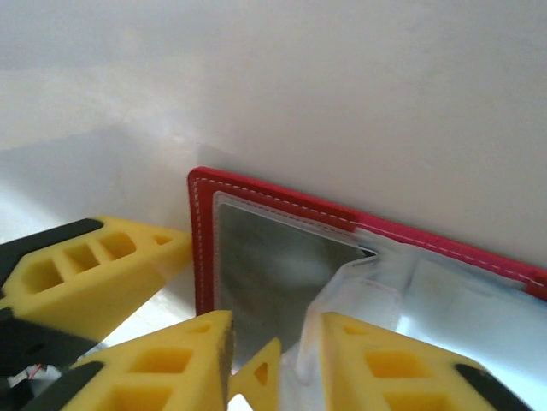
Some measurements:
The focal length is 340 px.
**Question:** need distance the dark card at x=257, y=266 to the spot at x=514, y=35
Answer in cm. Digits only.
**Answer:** 9.4

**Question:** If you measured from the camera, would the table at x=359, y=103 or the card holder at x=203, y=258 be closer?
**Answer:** table

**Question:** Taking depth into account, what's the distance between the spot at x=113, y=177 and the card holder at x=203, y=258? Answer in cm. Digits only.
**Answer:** 5.9

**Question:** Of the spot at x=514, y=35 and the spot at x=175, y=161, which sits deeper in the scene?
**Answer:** spot at x=175, y=161

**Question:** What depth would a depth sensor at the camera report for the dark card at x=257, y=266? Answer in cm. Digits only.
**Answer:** 12.1

